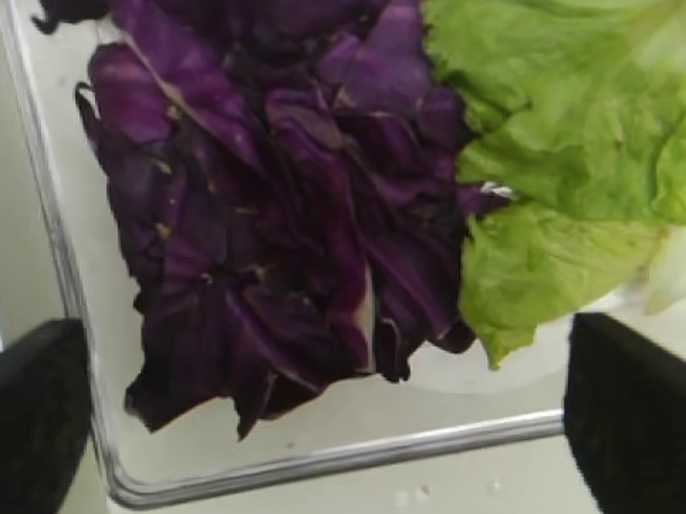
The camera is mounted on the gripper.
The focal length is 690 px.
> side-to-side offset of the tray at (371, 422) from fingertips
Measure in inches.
Right 0.5 in
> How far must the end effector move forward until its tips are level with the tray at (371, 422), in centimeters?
6.9 cm
